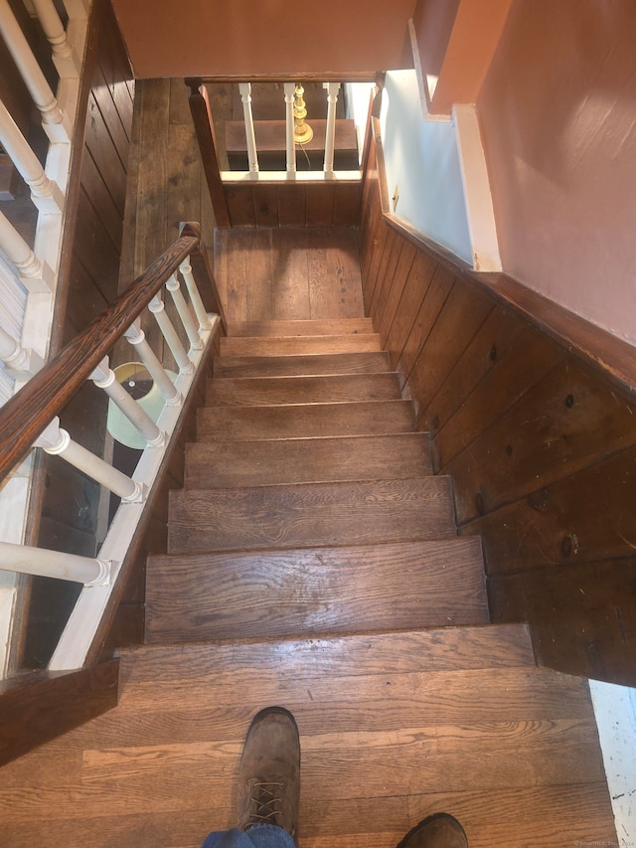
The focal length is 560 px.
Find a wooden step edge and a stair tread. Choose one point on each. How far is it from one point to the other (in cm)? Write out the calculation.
Wooden step edge: pixel (428, 634), depth ≈ 124.8 cm
Stair tread: pixel (331, 657), depth ≈ 121.7 cm
Difference in the image plane ≈ 22.1 cm
Depth difference = 124.8 − 121.7 = 3.1 cm
Straight-line distance = √(difference in the image plane² + depth difference²) = √(22.1² + 3.1²) = 22.3 cm
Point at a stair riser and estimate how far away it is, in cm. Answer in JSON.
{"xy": [301, 389], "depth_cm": 214.6}
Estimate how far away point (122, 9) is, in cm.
177.9
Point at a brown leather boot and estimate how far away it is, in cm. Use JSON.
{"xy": [270, 772], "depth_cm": 113.4}
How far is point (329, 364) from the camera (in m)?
2.397
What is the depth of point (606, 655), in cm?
103.4
